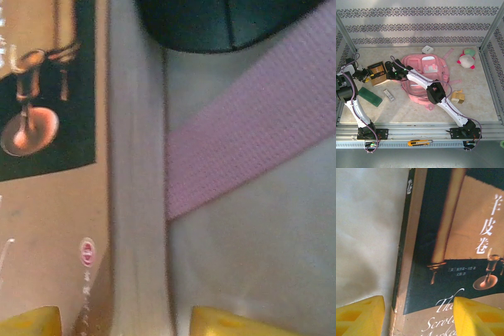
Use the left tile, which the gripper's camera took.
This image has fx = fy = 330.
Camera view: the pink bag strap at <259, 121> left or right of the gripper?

Right.

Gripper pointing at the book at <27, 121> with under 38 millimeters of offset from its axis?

No.

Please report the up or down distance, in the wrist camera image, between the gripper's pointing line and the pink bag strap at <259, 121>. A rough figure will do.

Up by 54 millimeters.

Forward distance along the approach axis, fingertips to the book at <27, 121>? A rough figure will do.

~52 millimeters.

